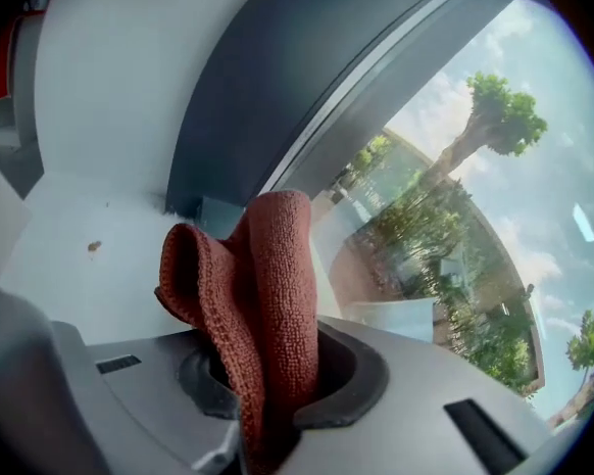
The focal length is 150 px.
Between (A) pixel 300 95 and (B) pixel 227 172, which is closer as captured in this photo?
(A) pixel 300 95

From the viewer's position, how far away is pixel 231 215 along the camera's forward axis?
0.686 feet

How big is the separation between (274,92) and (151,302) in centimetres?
26.1

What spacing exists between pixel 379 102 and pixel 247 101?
0.149 meters

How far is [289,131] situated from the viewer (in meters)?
0.157

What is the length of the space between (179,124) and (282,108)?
4.71 inches

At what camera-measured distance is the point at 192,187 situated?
171mm

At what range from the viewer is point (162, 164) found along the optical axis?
0.507ft

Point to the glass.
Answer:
(442, 215)

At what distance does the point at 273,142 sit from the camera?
16.2 cm

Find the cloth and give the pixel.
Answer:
[263, 295]

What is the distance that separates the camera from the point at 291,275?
0.065 m

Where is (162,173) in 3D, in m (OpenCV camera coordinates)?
(-0.187, -0.090, 0.163)

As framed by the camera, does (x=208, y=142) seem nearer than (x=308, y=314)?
No

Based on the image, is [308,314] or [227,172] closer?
[308,314]

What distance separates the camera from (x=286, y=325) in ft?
0.190

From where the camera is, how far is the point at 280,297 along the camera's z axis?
2.39 inches

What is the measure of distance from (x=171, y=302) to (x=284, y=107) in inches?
7.61

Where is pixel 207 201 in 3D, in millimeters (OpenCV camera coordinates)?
(-124, -50, 193)
